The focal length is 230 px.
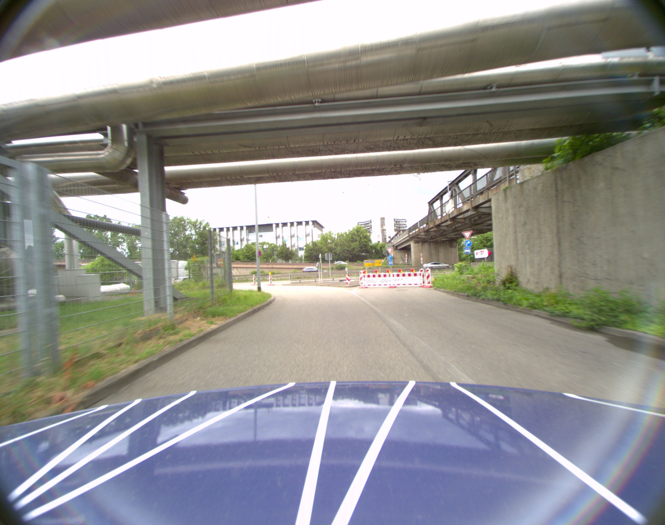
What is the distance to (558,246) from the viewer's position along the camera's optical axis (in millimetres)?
6964

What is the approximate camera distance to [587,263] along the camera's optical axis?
20.3 ft

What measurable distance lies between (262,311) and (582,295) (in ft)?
31.9

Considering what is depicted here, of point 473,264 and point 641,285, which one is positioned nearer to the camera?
point 641,285

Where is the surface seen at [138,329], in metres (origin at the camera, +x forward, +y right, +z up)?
(4.74, -3.97, -1.31)

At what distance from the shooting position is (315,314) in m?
8.02

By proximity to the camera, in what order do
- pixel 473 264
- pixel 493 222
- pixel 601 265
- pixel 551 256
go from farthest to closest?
pixel 473 264 > pixel 493 222 > pixel 551 256 > pixel 601 265

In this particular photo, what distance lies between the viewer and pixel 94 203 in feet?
11.5

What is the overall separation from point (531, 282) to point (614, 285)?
2416mm

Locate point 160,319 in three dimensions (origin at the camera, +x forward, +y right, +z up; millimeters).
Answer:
(5881, -4364, -1374)

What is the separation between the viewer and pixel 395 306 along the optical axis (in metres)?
9.43

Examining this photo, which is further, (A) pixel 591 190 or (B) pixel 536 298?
(B) pixel 536 298

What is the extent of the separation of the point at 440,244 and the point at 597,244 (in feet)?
134

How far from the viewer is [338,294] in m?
14.8

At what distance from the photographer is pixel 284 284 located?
28996 mm

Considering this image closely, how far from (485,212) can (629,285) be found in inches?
633

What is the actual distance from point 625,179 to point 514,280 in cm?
430

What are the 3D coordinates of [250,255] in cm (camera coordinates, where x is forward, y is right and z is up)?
(6756, -2409, 272)

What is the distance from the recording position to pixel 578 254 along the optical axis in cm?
636

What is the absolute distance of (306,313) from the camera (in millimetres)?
8248

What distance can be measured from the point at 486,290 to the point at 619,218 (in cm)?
548

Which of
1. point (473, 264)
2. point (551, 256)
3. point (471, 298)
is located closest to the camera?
point (551, 256)

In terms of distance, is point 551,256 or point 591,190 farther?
point 551,256
